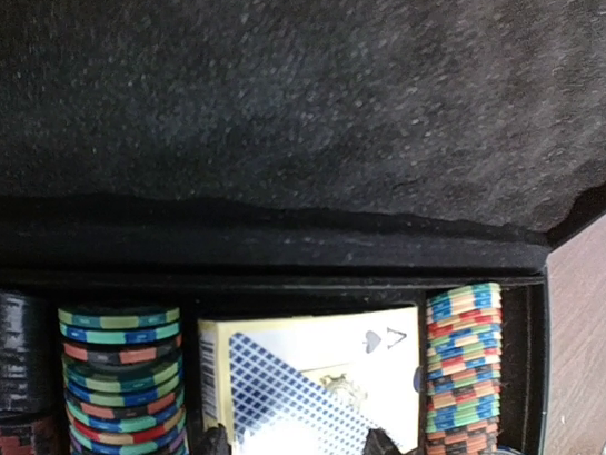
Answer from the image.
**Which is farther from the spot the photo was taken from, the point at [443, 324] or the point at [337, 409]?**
The point at [443, 324]

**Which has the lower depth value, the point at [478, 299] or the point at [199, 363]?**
The point at [199, 363]

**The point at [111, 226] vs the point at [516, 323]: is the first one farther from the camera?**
No

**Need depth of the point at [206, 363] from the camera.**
~4 in

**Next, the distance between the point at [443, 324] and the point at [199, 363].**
~4 in

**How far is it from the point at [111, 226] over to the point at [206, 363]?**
~2 in

